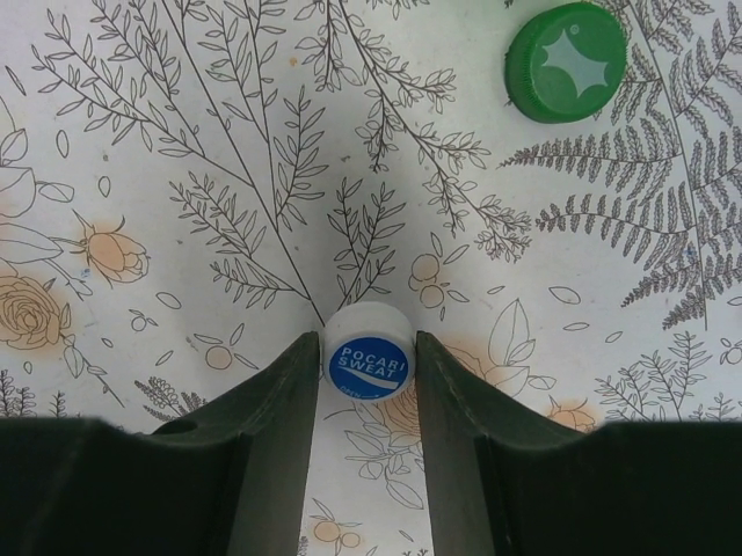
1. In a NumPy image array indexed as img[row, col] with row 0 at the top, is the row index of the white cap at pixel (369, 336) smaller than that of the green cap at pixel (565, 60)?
no
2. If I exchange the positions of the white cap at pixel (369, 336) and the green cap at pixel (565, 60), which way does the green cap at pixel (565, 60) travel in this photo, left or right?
left
